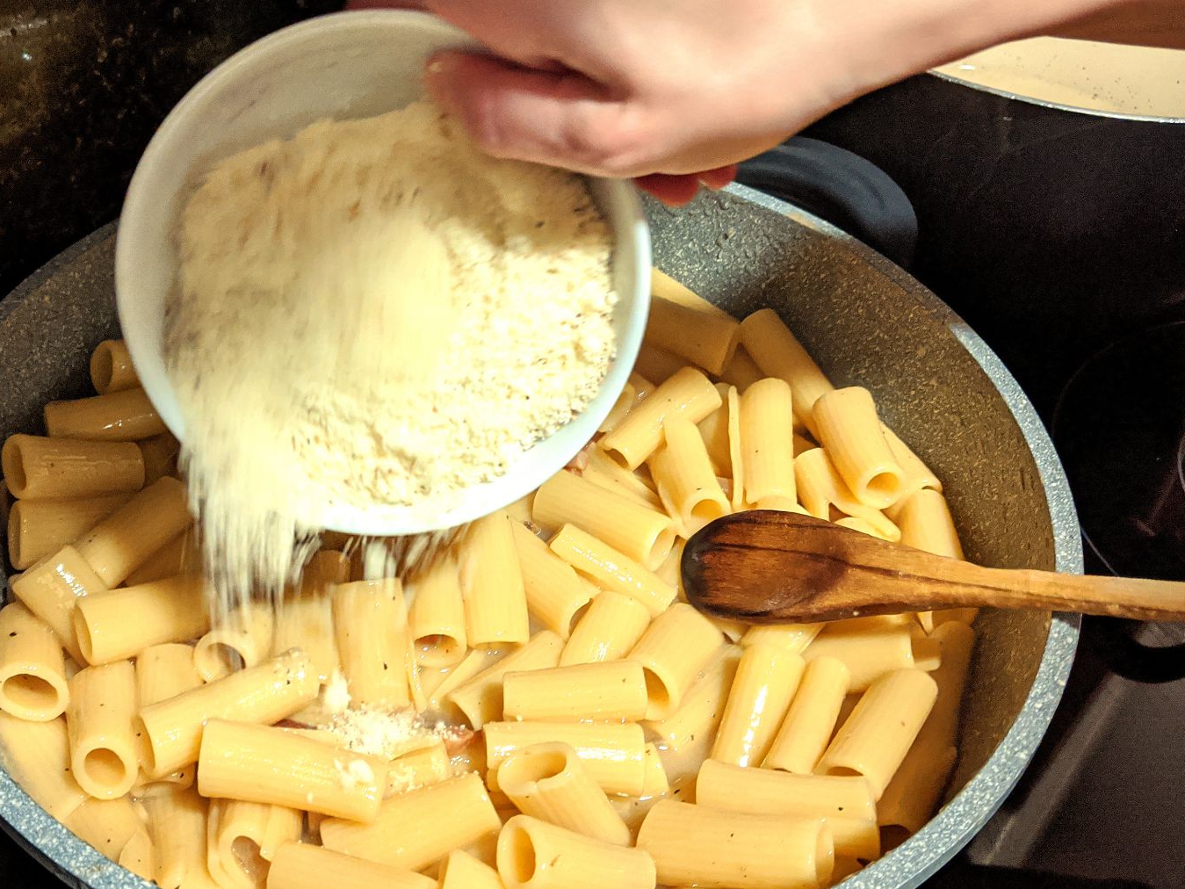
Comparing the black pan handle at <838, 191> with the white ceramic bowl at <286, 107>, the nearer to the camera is the white ceramic bowl.
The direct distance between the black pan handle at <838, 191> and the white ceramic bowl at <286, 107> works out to 7in.
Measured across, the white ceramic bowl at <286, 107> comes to 5in.
